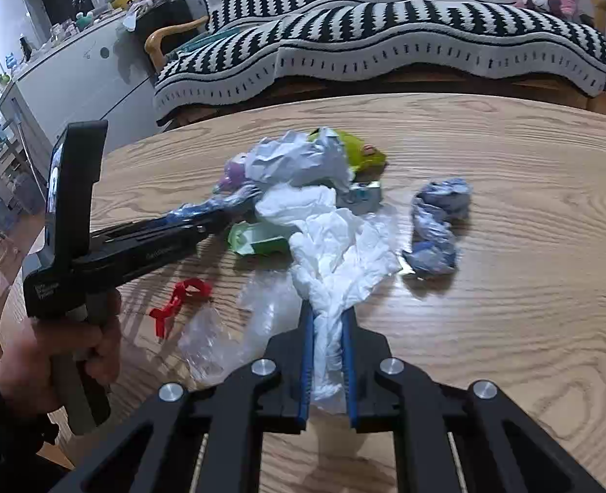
camera range to the striped sofa at (374, 30):
646 millimetres
white tissue position in the image:
(335, 240)
